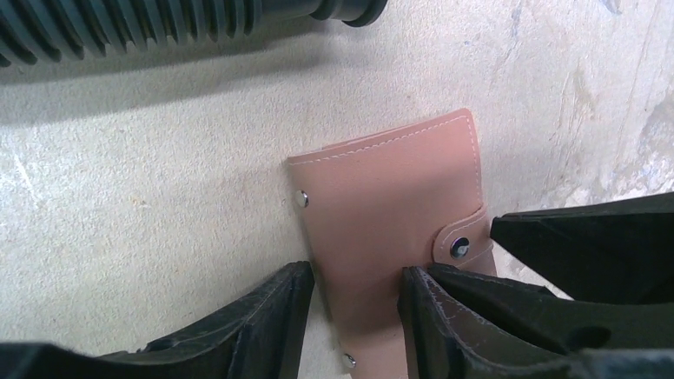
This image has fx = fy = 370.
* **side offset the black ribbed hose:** Left: 6.0 centimeters.
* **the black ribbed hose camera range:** 7.8 centimeters.
